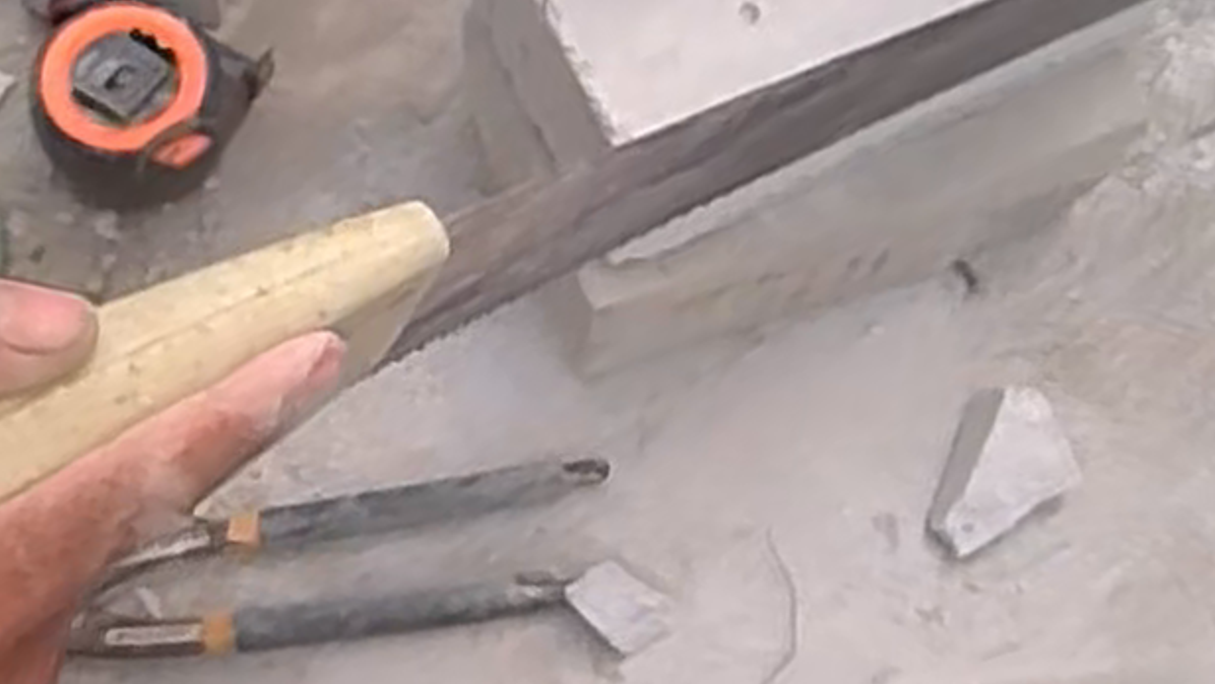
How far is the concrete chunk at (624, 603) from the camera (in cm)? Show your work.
Endpoints: (584, 570), (656, 641)
True span ≈ 3.4 cm
Span in the image = √((656 - 584)² + (641 - 570)²) = 101 px
Focal length ≈ 1580 px
Depth = focal length · true span / span in the image = 1580 · 3.4 / 101 = 53.2 cm
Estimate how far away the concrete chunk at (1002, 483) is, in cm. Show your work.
Endpoints: (926, 532), (1068, 439)
True span ≈ 5.9 cm
Span in the image = √((1068 - 926)² + (532 - 439)²) = 170 px
Depth = focal length · true span / span in the image = 1580 · 5.9 / 170 = 54.8 cm
